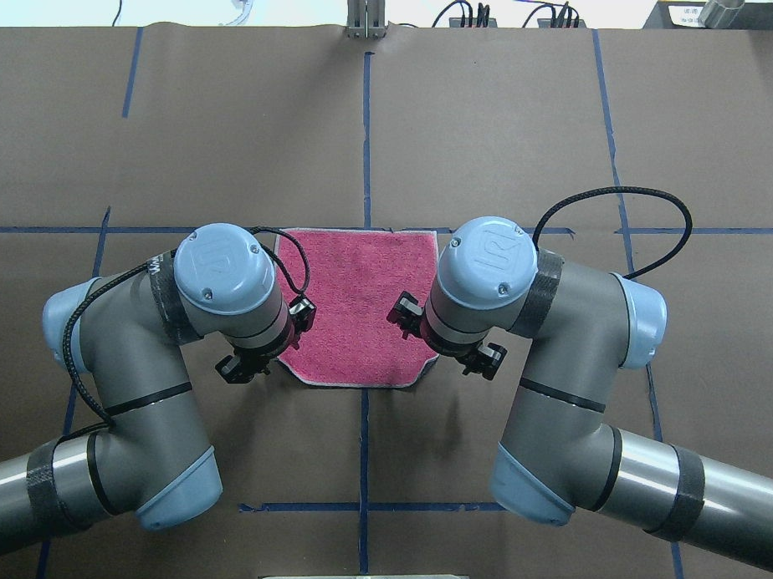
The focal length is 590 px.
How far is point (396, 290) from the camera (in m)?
0.86
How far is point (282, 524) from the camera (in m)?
0.74
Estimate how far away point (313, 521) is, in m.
0.75
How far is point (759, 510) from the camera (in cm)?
46.5
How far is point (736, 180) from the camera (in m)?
0.93
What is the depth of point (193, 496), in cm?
49.3
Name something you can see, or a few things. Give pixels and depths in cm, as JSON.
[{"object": "aluminium frame post", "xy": [366, 18], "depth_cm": 99.1}]
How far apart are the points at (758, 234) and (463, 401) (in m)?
0.53
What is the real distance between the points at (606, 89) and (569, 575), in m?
0.76
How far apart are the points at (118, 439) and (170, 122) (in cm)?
63.9
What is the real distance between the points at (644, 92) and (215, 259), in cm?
83.4
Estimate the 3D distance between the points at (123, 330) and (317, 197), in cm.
48.5
